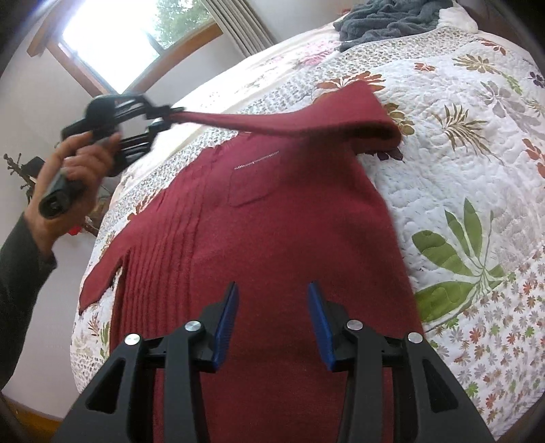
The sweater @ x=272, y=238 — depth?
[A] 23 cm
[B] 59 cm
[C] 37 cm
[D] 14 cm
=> [A] 23 cm
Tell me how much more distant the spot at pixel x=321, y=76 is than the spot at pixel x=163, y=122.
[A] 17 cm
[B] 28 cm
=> [A] 17 cm
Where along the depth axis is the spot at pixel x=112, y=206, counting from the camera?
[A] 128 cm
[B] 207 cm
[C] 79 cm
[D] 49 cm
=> [C] 79 cm
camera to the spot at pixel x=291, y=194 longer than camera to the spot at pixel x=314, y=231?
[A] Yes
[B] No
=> [A] Yes
